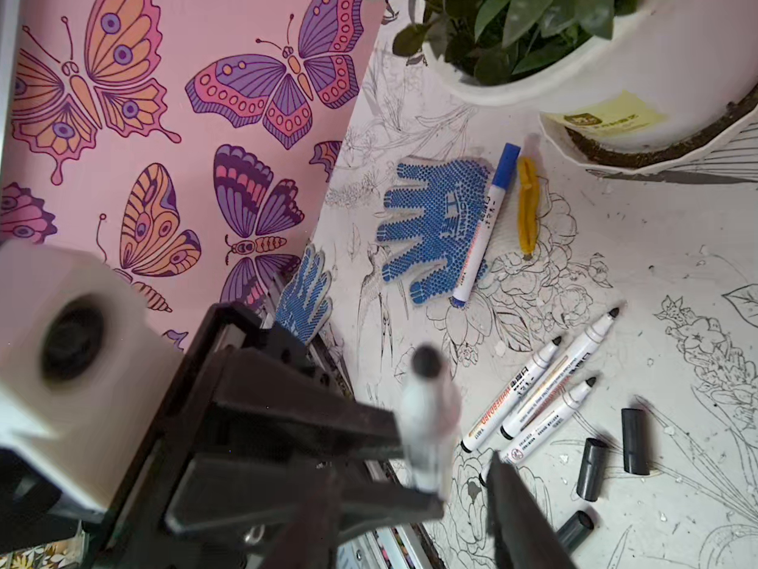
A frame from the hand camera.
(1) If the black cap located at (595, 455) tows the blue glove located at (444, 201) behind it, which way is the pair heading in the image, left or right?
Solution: right
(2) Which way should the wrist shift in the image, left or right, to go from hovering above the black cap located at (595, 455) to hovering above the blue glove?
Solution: left
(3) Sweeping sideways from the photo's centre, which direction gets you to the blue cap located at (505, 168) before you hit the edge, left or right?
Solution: right
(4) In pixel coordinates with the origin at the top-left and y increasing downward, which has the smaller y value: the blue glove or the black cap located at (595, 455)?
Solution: the blue glove
